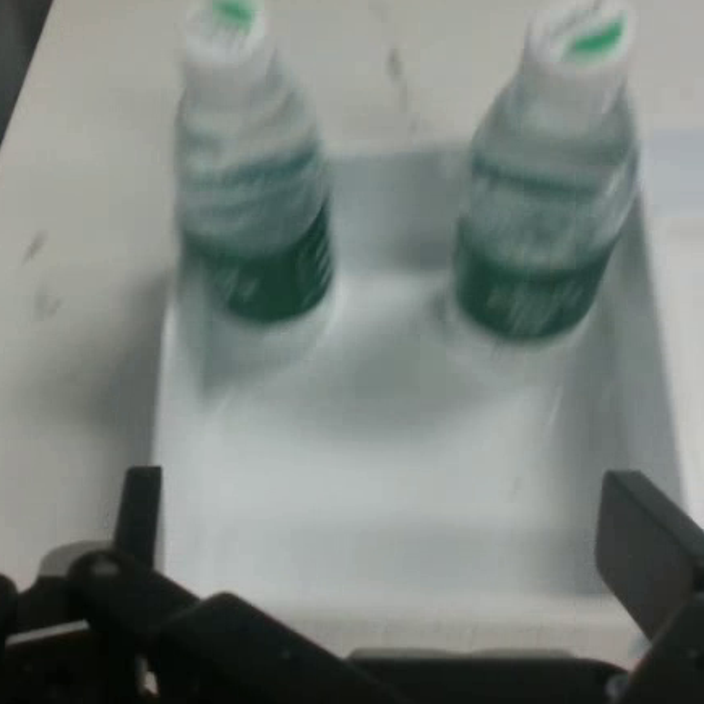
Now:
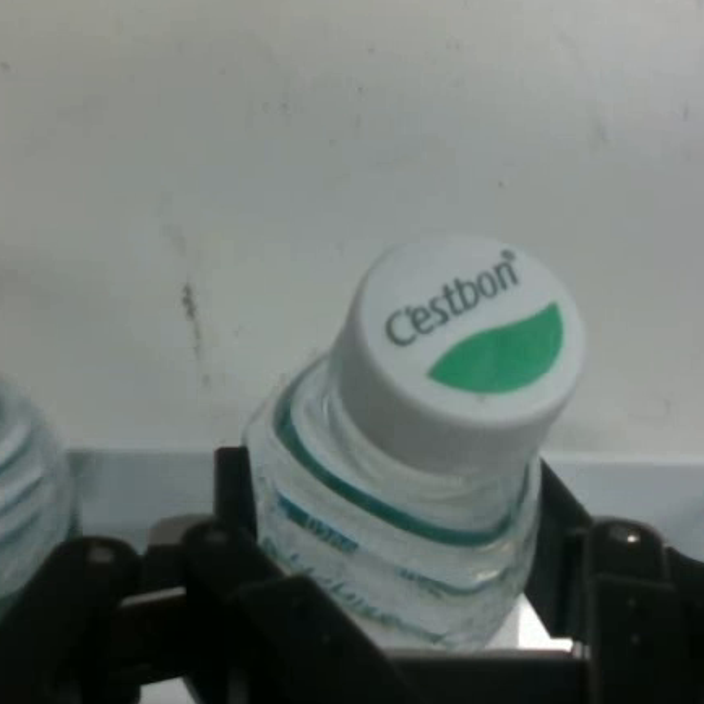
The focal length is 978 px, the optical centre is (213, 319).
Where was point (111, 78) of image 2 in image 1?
out of view
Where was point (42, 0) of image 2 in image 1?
out of view
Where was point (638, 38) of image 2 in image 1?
out of view
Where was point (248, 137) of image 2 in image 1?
out of view
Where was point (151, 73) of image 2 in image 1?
out of view
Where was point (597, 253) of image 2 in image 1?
out of view
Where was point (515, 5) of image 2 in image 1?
out of view
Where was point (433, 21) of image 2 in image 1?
out of view
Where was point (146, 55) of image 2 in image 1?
out of view
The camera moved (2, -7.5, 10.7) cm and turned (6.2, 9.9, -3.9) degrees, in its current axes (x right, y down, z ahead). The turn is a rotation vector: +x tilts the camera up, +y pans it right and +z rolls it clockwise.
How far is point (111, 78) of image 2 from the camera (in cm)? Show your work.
Match in image 1: out of view, so can't triangulate
Depth by eye ≈ 53.7 cm
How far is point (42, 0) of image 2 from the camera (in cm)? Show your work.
Match in image 1: out of view, so can't triangulate
Depth by eye ≈ 57.0 cm
